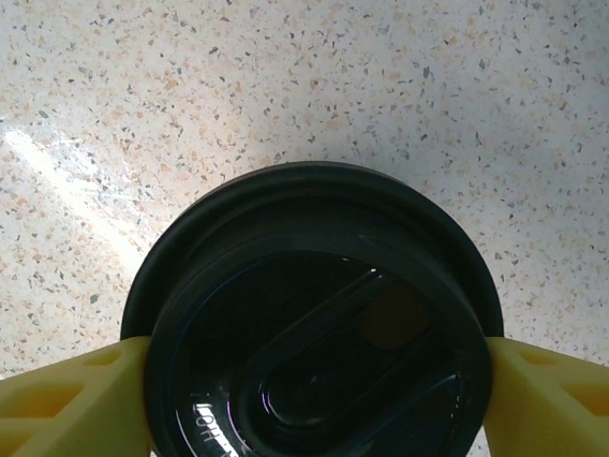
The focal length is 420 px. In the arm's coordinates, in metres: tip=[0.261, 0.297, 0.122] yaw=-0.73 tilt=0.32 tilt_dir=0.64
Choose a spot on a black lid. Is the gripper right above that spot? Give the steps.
Black lid: pixel (318, 311)
Going straight down, the gripper lands at: (318, 359)
Error right in the image ~ 0.000 m
Error up in the image ~ 0.013 m
Image right, in the arm's axes = (cos(yaw), sin(yaw)) = (cos(-0.73), sin(-0.73)) = (0.745, -0.667)
Image up, in the arm's axes = (-sin(yaw), cos(yaw)) = (0.667, 0.745)
Move = error right * image right + error up * image up = 0.000 * (0.745, -0.667) + 0.013 * (0.667, 0.745) = (0.009, 0.010) m
New position = tip + move = (0.261, 0.297) + (0.009, 0.010) = (0.270, 0.307) m
Distance to move = sqrt(0.009**2 + 0.010**2) = 0.013 m
Lined up (within 0.02 m)? 0.013 < 0.02, so yes
